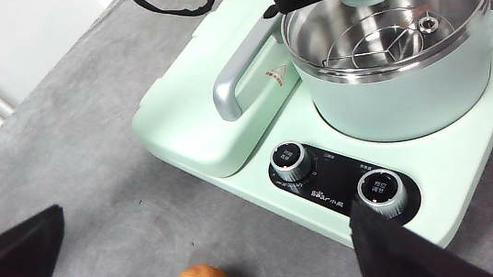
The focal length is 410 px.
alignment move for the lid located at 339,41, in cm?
You'd go 11.1 cm to the right and 0.6 cm up.
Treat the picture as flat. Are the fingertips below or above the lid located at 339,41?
In the picture, the fingertips are below the lid located at 339,41.
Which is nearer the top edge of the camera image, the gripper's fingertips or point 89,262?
The gripper's fingertips are closer to the top edge than point 89,262.
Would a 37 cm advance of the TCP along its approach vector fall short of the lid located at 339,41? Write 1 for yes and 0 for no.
0
